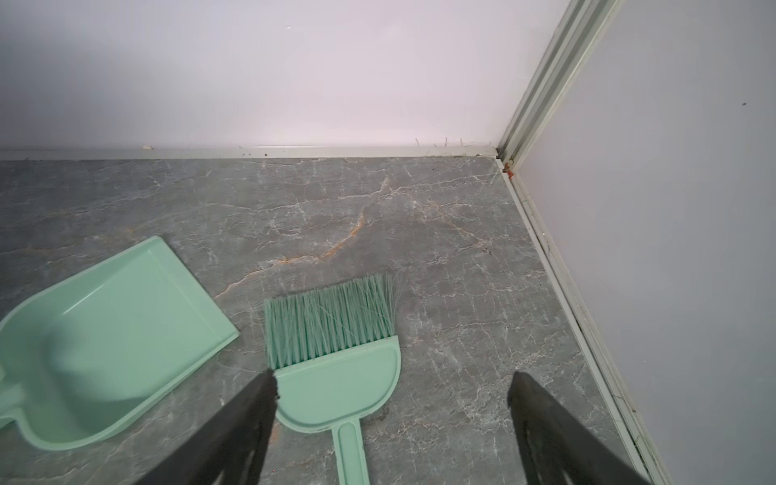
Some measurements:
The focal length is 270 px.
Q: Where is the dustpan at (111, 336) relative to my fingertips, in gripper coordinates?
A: It's 251 millimetres to the left, 100 millimetres down and 121 millimetres forward.
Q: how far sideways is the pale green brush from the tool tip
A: Close to 57 millimetres to the left.
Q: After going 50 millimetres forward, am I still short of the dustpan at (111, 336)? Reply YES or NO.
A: YES
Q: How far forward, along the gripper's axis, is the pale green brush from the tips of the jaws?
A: 131 millimetres more.
